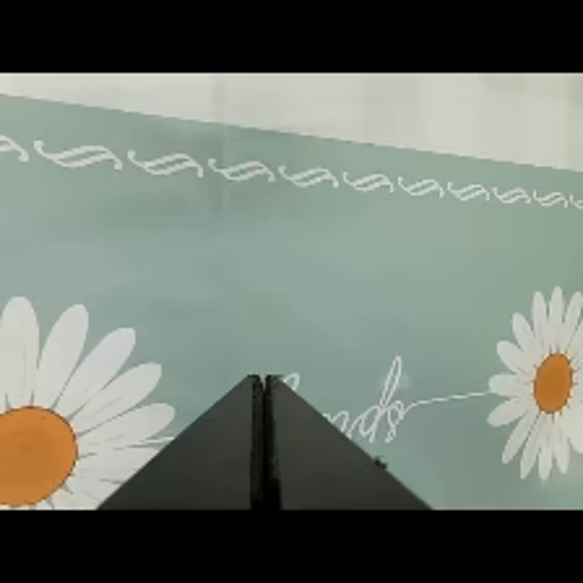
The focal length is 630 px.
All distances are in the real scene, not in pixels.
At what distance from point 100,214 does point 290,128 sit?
0.314 feet

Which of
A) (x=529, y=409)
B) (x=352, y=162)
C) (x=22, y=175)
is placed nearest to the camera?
(x=22, y=175)

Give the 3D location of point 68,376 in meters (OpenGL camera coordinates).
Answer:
(-0.077, -0.028, -0.237)

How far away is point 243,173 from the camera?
271mm

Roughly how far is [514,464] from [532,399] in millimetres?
41

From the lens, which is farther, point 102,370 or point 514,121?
point 514,121

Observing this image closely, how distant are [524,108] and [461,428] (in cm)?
18.6

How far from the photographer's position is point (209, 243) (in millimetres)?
264

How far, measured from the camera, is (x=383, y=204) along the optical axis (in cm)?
31.2

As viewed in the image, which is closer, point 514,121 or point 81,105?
point 81,105

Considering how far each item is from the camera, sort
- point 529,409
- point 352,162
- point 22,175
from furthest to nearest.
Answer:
point 529,409 > point 352,162 > point 22,175

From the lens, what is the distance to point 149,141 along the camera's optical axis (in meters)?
0.248

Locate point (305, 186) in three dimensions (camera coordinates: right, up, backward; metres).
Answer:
(0.016, 0.053, -0.288)

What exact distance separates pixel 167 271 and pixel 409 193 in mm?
137

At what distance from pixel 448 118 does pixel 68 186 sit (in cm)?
20.1

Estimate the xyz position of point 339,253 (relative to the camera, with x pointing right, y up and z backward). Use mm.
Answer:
(32, 23, -300)

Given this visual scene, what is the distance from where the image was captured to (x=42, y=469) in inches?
9.25

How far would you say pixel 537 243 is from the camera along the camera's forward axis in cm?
37.2

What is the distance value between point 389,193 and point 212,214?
3.88 inches

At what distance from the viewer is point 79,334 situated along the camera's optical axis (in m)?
0.238

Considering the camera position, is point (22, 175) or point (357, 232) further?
point (357, 232)

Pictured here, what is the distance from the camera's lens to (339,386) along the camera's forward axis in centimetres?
30.4

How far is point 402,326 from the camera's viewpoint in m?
0.322
